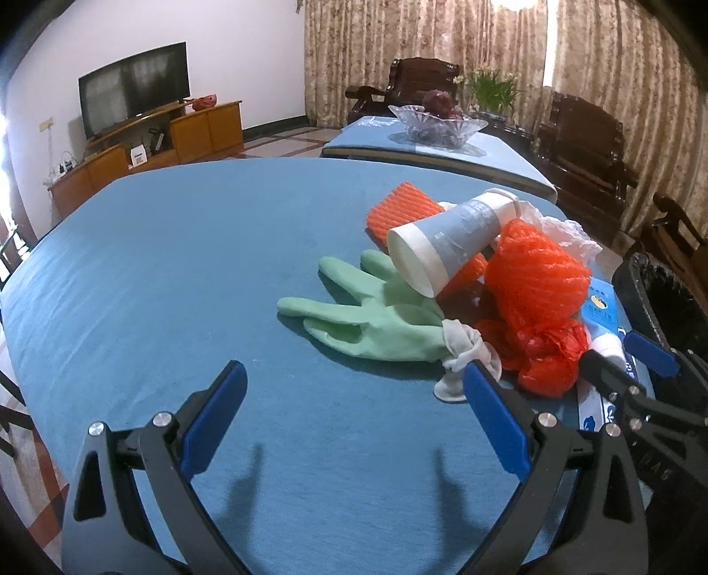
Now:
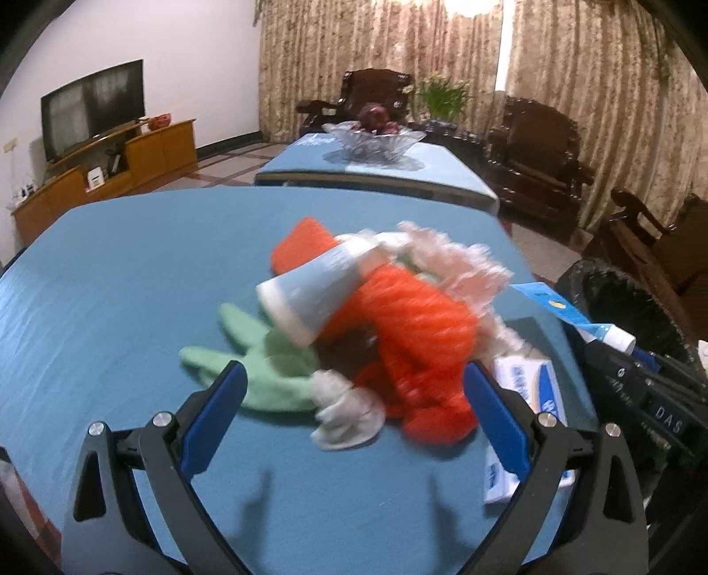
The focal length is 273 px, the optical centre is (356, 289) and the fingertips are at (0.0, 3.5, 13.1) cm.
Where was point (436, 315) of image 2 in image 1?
[563, 264]
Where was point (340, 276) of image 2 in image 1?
[481, 224]
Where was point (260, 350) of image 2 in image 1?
[378, 300]
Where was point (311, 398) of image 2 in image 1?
[444, 345]
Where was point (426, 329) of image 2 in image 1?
[555, 277]
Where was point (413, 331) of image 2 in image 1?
[544, 278]
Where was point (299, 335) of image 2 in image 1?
[439, 279]
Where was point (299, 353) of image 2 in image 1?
[420, 304]
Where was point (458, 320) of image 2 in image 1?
[580, 270]
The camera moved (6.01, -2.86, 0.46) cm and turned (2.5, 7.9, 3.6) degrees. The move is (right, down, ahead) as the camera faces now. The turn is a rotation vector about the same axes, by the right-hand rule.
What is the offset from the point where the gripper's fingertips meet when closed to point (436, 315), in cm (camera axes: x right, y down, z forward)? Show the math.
Match in image 1: (563, 264)
Lens distortion: too large to triangulate
Depth by eye: about 13.5 cm
Right of the camera = (x - centre x) * depth / focal length = (436 - 356) * 13.5 / 273 = 4.0 cm
Down from the camera = (y - centre y) * depth / focal length = (315 - 289) * 13.5 / 273 = 1.3 cm
From the fingertips = (right, down, depth) - fingertips = (4.0, 1.3, 13.5) - (0.0, 3.5, 13.1) = (4.0, -2.2, 0.4) cm
Between the fingers? no
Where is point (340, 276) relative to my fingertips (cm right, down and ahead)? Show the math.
Match in image 1: (481, 224)
Lens distortion: too large to triangulate
Depth by eye: about 15.0 cm
Right of the camera = (x - centre x) * depth / focal length = (340 - 356) * 15.0 / 273 = -0.9 cm
Down from the camera = (y - centre y) * depth / focal length = (276 - 289) * 15.0 / 273 = -0.7 cm
From the fingertips = (right, down, depth) - fingertips = (-0.9, -0.7, 15.0) - (0.0, 3.5, 13.1) = (-0.9, -4.2, 1.9) cm
Between the fingers? no
